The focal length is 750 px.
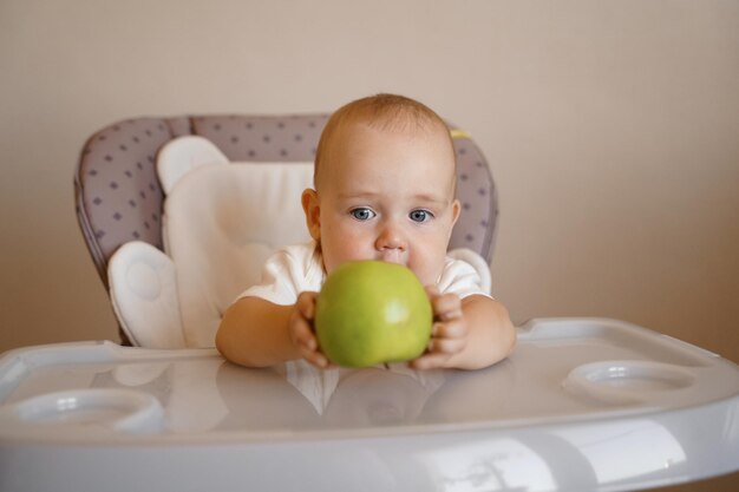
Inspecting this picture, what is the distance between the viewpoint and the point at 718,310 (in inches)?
63.6

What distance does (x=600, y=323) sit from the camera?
941 mm

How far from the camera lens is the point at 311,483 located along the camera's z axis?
53 centimetres

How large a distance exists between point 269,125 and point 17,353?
597mm

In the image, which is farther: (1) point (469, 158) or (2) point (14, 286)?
(2) point (14, 286)

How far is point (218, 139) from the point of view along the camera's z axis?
1256mm

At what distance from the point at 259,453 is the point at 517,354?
403 millimetres

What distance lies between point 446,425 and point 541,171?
3.81 ft

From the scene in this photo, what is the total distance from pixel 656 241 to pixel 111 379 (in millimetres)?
1248

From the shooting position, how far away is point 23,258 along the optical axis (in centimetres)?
168

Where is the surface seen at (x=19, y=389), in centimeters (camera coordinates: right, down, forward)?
(-35, 14, 75)

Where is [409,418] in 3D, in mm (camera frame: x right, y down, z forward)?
(33, 142, 620)

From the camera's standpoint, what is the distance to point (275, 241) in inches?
47.4

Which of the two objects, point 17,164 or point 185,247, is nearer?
point 185,247

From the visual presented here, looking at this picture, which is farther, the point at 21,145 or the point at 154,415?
the point at 21,145

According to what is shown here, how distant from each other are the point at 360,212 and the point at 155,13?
99 cm

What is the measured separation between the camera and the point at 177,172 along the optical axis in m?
1.19

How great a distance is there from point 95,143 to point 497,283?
0.94 metres

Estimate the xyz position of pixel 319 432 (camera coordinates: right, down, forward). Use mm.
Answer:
(-37, 139, 560)

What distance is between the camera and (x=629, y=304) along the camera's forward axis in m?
1.67

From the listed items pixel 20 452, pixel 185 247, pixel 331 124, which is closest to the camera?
pixel 20 452

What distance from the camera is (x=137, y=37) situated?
5.33 ft

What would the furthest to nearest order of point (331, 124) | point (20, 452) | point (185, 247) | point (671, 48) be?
point (671, 48), point (185, 247), point (331, 124), point (20, 452)
